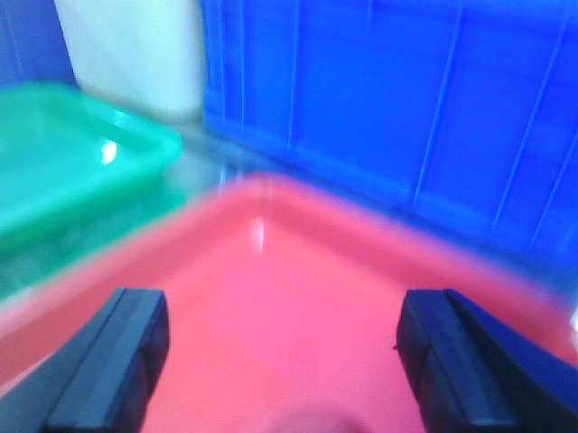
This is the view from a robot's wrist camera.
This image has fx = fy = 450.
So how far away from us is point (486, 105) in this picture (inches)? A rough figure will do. 13 in
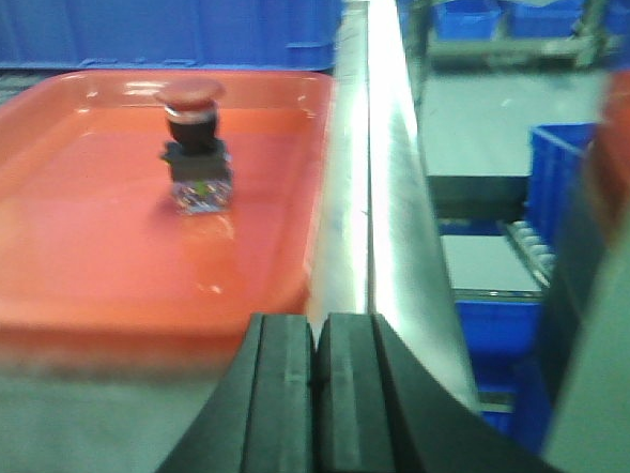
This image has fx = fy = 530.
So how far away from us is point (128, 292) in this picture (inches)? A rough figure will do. 11 in
